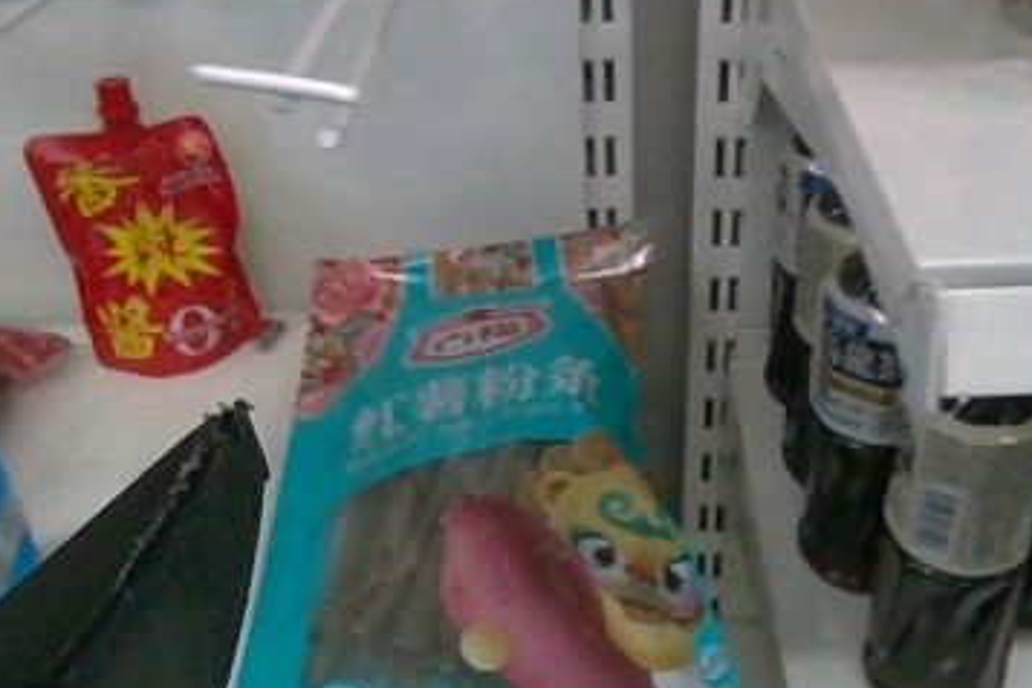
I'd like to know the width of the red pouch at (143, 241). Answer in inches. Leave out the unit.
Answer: 3.7
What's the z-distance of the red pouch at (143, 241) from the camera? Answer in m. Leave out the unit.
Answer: 0.620
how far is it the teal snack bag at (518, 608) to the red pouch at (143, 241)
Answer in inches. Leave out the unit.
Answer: 12.0
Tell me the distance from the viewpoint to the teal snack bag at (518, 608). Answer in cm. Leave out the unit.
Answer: 45.3
